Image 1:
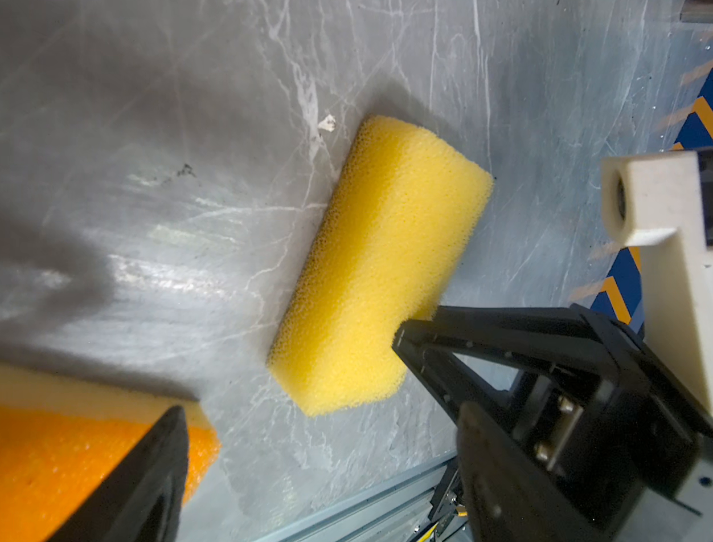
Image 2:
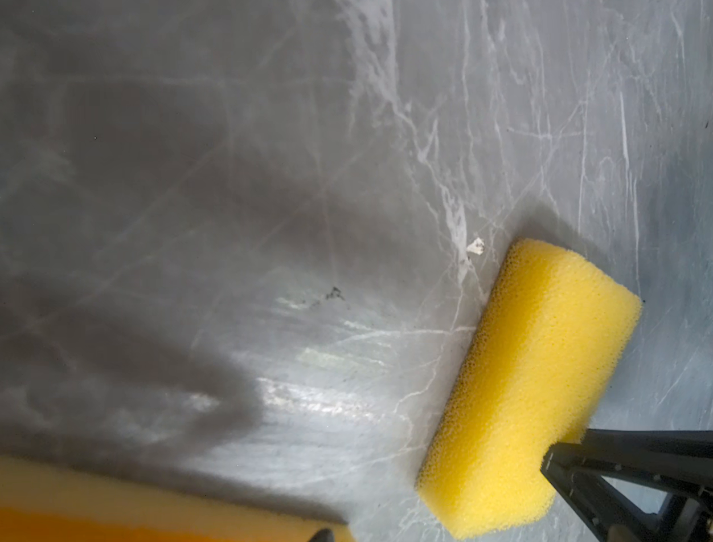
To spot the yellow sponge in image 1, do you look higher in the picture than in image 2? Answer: Yes.
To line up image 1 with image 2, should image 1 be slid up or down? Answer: Down.
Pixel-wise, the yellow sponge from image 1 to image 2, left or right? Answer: Right.
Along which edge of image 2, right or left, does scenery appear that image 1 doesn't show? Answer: Left.
